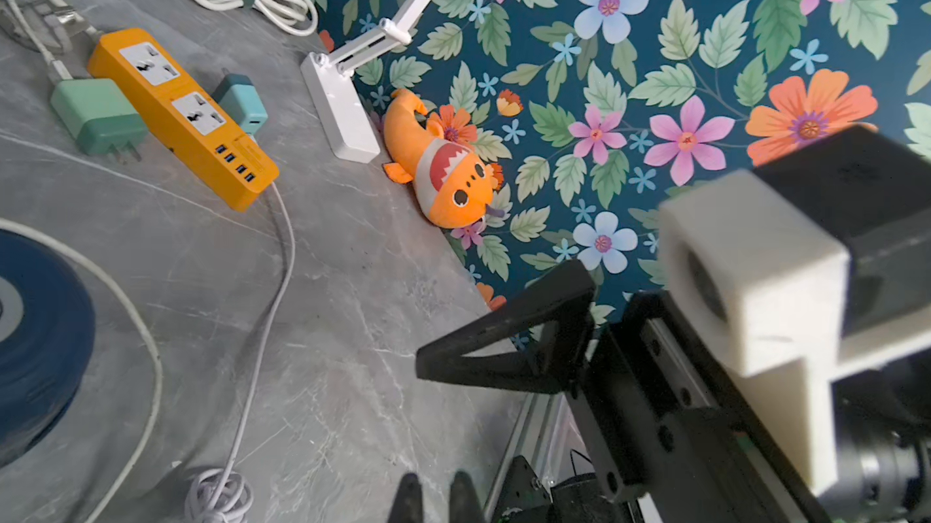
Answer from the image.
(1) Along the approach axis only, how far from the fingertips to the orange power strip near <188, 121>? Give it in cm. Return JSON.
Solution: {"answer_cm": 30.8}
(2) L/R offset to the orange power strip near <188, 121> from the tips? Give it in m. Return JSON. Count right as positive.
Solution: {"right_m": -0.213}
